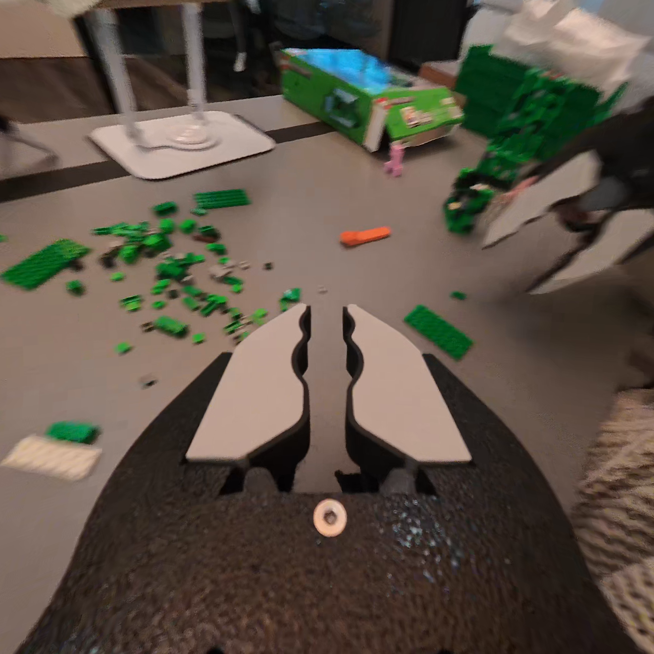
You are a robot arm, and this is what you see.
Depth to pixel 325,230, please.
353 millimeters
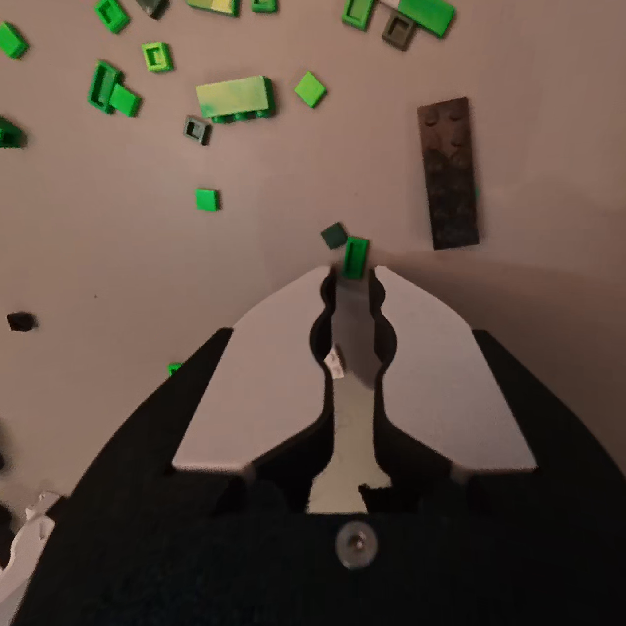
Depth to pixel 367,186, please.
129 millimeters
